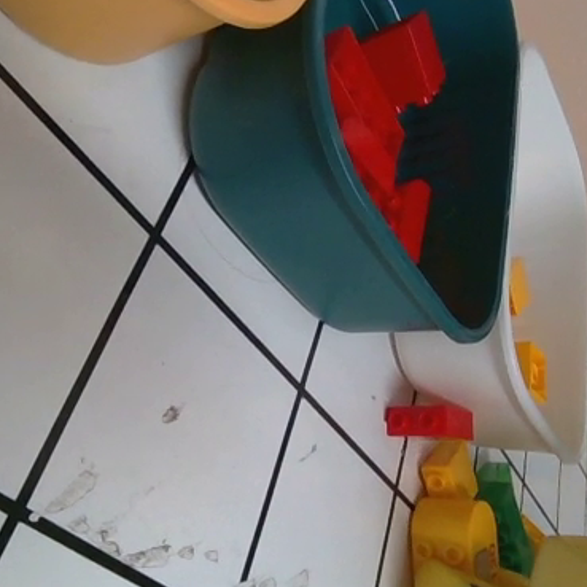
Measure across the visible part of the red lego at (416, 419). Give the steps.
Real span ≈ 4.5 cm
Opposite edges: (385, 417), (471, 423)
Span in pixels = √((471 − 385)² + (423 − 417)²) = 86 px
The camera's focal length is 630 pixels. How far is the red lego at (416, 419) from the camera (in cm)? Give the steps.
Depth = focal length × real span / span in pixels = 630 × 4.5 / 86 = 33.0 cm
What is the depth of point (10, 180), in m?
0.17
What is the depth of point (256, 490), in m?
0.24
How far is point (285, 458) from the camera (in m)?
0.26
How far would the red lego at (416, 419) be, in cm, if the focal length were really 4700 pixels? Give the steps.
Depth = focal length × real span / span in pixels = 4700 × 4.5 / 86 = 245.9 cm
